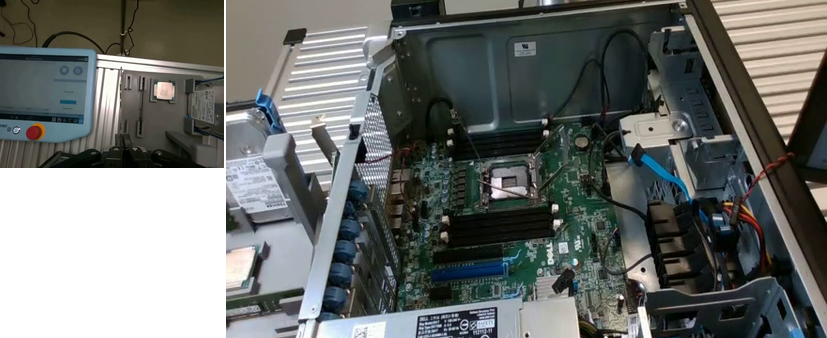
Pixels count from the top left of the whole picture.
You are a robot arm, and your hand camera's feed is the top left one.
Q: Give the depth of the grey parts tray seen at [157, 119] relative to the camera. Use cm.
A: 34.5cm
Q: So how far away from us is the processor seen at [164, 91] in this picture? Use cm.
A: 33.8cm
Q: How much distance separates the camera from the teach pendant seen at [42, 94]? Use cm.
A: 33.6cm
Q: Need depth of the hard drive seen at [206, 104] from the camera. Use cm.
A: 27.6cm
